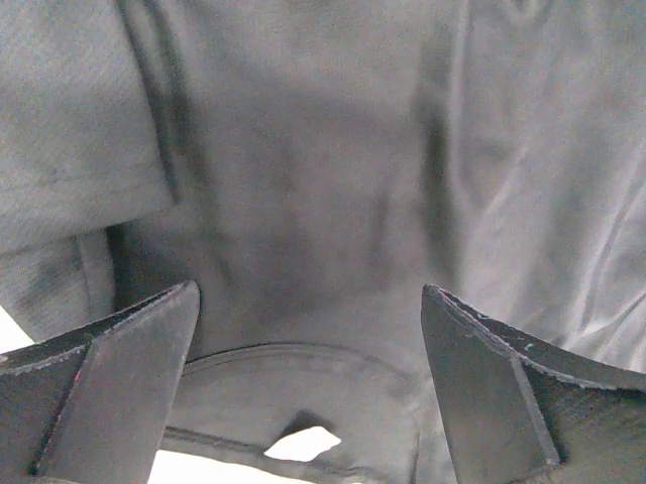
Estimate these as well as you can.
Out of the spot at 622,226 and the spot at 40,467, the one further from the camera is the spot at 622,226.
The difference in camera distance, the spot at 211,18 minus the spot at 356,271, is -0.06 metres.
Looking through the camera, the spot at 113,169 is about 0.13 metres away.
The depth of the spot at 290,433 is 0.20 metres.
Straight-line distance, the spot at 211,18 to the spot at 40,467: 0.12 metres.
